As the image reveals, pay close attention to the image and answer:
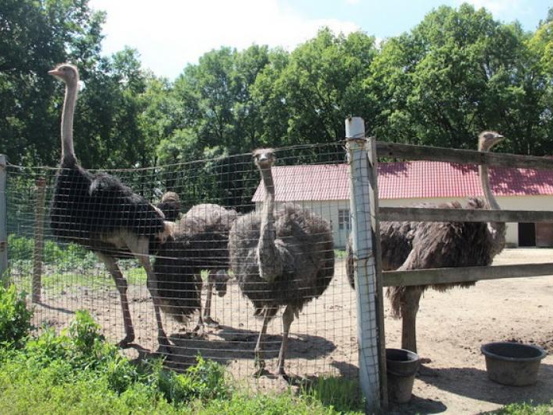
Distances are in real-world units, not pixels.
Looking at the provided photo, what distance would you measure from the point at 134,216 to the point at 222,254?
46.3 inches

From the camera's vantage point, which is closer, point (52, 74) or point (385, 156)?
point (385, 156)

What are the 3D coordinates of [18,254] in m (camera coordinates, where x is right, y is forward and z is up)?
(-3.74, 7.27, -0.69)

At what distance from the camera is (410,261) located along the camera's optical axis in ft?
17.2

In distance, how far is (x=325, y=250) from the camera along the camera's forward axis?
5.06 m

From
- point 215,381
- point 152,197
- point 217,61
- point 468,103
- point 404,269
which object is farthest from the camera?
point 217,61

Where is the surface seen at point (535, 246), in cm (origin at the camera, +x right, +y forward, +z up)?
(1240, 2408, -186)

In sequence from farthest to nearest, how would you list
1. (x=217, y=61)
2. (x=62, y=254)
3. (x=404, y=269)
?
(x=217, y=61) > (x=62, y=254) > (x=404, y=269)

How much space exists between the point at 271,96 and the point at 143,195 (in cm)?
2793

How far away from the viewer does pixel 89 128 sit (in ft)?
84.8

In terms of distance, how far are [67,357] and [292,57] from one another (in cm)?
3168

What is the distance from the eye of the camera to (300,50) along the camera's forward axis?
34.3m

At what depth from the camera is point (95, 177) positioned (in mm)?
5566

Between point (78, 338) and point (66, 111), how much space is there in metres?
2.95

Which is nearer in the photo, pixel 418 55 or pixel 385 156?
pixel 385 156

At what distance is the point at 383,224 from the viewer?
578 centimetres

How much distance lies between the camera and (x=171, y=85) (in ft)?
155

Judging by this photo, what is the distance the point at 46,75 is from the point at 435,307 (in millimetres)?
22029

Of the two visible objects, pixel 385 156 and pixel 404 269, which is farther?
pixel 404 269

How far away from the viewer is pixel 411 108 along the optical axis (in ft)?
96.9

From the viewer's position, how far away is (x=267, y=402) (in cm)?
383

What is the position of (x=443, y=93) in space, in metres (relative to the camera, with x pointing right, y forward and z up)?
(9.59, 28.80, 6.55)

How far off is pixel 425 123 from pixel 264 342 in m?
27.3
